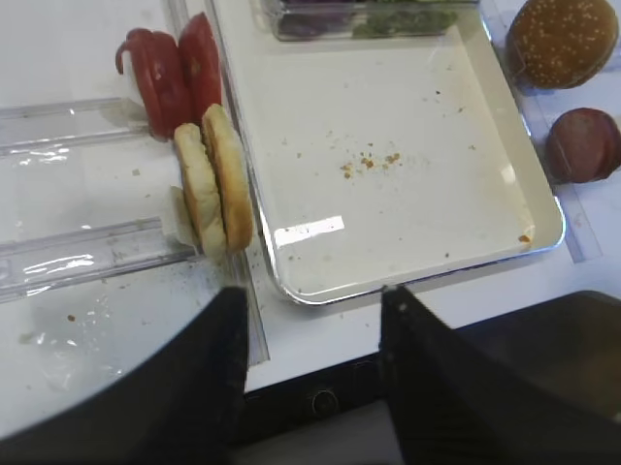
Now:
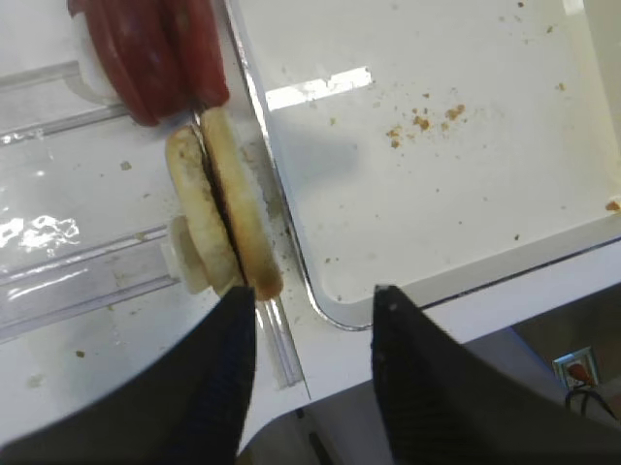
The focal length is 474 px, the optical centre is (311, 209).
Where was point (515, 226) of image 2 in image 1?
[444, 246]
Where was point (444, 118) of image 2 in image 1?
[385, 161]
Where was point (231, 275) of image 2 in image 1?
[214, 215]
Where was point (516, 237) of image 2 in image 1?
[446, 255]
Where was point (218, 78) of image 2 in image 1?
[216, 98]
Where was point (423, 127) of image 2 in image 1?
[369, 166]
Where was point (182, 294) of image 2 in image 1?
[167, 276]
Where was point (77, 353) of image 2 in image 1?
[68, 317]
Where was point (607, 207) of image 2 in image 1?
[520, 239]
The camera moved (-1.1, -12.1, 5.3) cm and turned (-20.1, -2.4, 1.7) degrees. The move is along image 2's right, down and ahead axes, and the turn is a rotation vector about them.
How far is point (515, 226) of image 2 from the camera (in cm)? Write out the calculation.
Match in image 1: (444, 246)
Lens distortion: small
Corrected for the turn = (444, 246) rotated by (20.1, 2.4, -1.7) degrees = (470, 71)
Shift in y = 71 − 226 = -155 px
Pixels from centre = 71 − 209 = -138 px
Depth = (focal length × move down − pixels from centre × move ahead) ÷ shift = (474 × (-12.1) − (-138) × 5.3) ÷ (-155) = (-5735.4 − (-731.4)) ÷ (-155) = -5004 ÷ (-155) = 32.3 cm
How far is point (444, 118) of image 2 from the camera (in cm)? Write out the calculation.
Match in image 1: (385, 161)
Lens distortion: small
Corrected for the turn = (385, 161) rotated by (20.1, 2.4, -1.7) degrees = (410, -25)
Shift in y = -25 − 118 = -143 px
Pixels from centre = -25 − 209 = -234 px
Depth = (focal length × move down − pixels from centre × move ahead) ÷ shift = (474 × (-12.1) − (-234) × 5.3) ÷ (-143) = (-5735.4 − (-1240.2)) ÷ (-143) = -4495.2 ÷ (-143) = 31.4 cm
